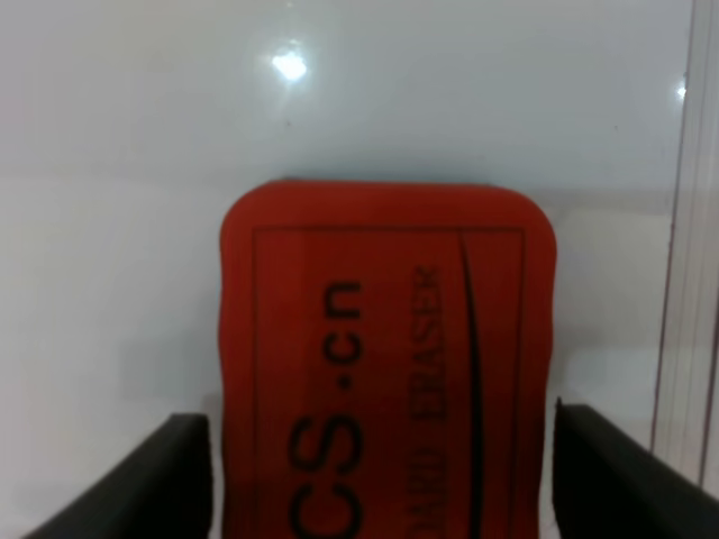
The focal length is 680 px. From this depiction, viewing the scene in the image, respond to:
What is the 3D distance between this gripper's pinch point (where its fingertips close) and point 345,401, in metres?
0.009

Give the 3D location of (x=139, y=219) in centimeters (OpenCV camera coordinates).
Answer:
(-4.6, -1.1, 14.3)

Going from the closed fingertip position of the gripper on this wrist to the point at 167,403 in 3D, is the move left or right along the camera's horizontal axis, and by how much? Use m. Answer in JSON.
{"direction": "left", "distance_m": 0.044}

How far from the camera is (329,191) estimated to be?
0.120 metres

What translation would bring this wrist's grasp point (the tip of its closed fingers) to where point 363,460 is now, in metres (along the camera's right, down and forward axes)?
(-0.002, 0.004, 0.002)

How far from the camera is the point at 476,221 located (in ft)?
0.393

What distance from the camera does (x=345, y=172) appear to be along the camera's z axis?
14.3 centimetres

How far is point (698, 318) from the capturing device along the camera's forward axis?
0.148 m

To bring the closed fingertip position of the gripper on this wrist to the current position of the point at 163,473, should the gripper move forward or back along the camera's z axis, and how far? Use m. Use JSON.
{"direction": "back", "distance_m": 0.024}

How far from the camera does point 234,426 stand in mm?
121

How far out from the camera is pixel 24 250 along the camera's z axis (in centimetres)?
14.3

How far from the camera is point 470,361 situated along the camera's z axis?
0.122m

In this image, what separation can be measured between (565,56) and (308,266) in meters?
0.071

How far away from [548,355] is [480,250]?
0.076 feet

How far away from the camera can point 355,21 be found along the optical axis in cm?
14.0

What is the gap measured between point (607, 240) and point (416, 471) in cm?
6.4

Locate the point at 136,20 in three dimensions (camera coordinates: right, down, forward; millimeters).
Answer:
(-45, -50, 138)

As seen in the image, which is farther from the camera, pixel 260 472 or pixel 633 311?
pixel 633 311

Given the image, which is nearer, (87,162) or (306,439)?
(306,439)

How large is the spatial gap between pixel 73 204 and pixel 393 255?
7.0 centimetres

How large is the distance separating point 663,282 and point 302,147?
0.268 ft

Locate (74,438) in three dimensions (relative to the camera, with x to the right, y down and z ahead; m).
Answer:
(-0.062, 0.036, 0.148)

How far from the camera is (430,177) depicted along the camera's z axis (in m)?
0.144

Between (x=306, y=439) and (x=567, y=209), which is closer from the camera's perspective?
(x=306, y=439)

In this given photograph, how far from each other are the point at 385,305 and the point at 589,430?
0.126ft
